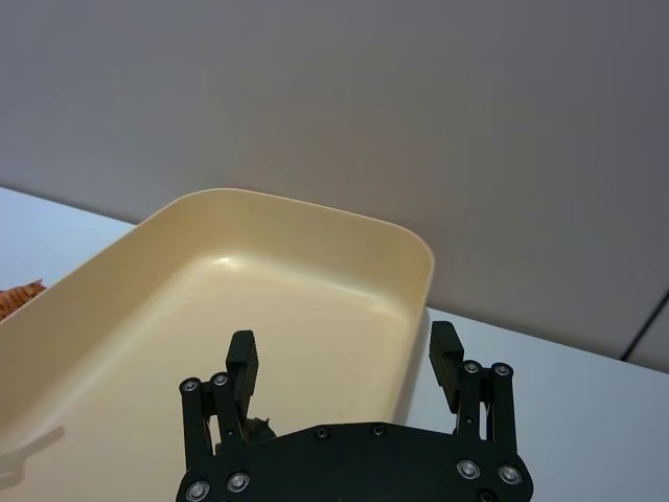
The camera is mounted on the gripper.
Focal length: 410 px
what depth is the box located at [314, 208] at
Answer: The box located at [314, 208] sits about 37.5 cm away.
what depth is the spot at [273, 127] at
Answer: The spot at [273, 127] sits about 34.2 cm away.
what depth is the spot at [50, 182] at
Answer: The spot at [50, 182] sits about 51.2 cm away.
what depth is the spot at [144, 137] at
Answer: The spot at [144, 137] sits about 40.7 cm away.
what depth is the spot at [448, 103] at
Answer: The spot at [448, 103] sits about 27.5 cm away.
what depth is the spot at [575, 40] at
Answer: The spot at [575, 40] sits about 22.8 cm away.
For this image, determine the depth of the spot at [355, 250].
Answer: It's roughly 37.9 cm from the lens.
